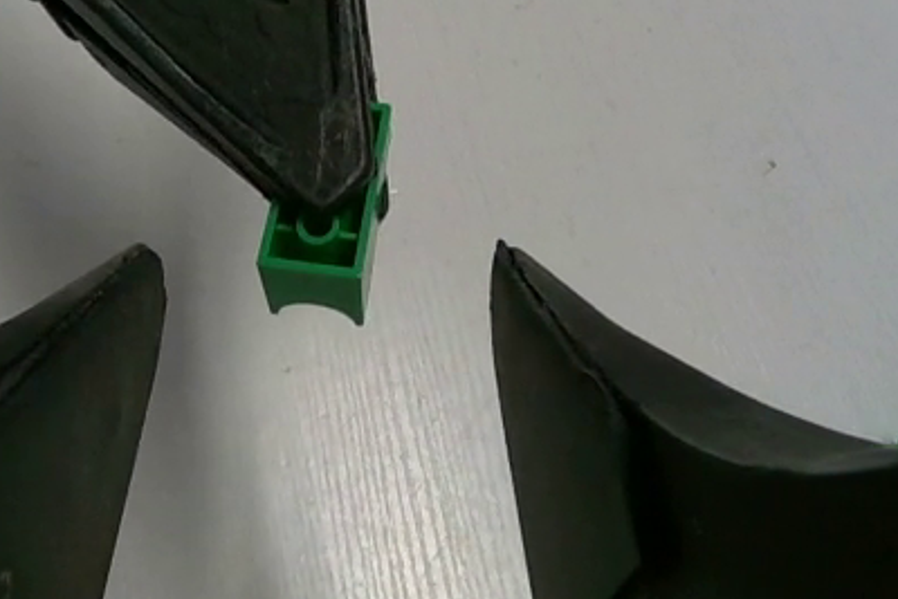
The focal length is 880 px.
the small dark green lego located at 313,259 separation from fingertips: 0.5 inches
